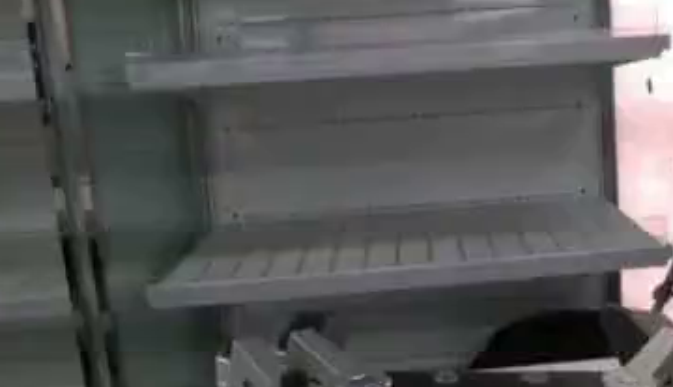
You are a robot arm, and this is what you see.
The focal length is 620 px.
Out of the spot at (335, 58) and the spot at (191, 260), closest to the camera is the spot at (335, 58).
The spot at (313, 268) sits 1.105 m from the camera.
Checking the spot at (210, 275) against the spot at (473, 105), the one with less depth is the spot at (210, 275).
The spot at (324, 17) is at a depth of 1.355 m.
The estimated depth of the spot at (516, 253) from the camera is 1.056 m.
